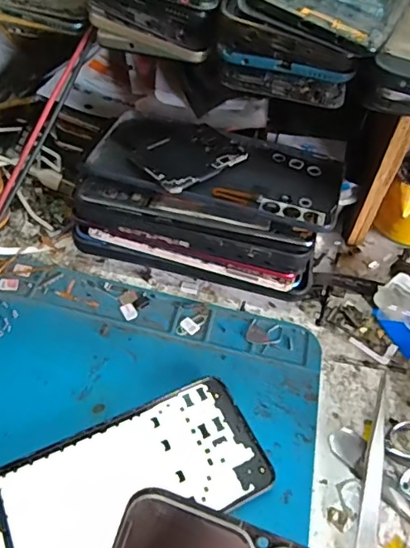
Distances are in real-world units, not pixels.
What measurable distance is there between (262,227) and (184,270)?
0.230 feet

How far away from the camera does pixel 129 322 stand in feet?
1.17

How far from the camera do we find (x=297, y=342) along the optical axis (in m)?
0.36

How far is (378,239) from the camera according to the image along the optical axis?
1.401 ft

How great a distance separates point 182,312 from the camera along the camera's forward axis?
36.6cm

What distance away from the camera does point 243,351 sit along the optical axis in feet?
1.15

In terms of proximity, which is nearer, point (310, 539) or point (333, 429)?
point (310, 539)

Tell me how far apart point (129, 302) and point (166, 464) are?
0.12 metres

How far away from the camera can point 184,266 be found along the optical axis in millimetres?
360

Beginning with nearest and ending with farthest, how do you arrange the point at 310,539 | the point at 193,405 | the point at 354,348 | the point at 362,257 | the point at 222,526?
the point at 222,526 < the point at 310,539 < the point at 193,405 < the point at 354,348 < the point at 362,257

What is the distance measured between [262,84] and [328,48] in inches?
1.84

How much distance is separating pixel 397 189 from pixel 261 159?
115 millimetres

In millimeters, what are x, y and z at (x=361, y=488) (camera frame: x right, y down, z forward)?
(88, 120, 300)

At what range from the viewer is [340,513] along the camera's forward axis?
0.29 metres

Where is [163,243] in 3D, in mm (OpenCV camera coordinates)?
(-28, -21, 348)

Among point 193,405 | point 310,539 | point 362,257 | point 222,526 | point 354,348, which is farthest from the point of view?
point 362,257

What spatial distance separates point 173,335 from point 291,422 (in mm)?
94

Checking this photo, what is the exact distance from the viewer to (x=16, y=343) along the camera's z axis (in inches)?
13.40

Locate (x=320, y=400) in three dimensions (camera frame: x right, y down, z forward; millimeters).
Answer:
(74, 80, 337)

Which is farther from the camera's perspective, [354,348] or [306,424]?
[354,348]

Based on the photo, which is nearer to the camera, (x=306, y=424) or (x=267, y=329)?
(x=306, y=424)

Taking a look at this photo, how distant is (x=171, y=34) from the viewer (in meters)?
0.29

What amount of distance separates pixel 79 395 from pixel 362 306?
0.21 meters
